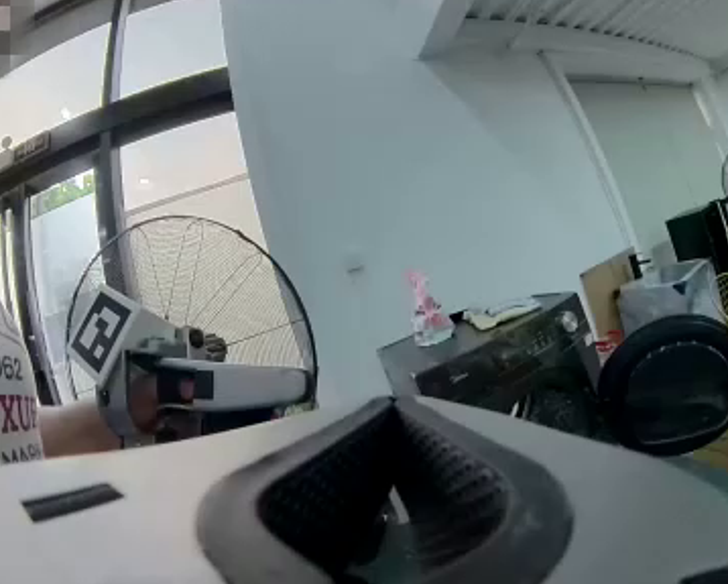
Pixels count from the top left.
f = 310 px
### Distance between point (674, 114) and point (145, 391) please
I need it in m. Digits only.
4.87

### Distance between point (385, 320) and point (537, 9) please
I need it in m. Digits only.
2.49

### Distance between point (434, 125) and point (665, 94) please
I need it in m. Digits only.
3.70

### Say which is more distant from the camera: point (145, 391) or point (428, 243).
point (428, 243)

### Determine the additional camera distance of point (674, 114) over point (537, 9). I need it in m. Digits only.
0.76

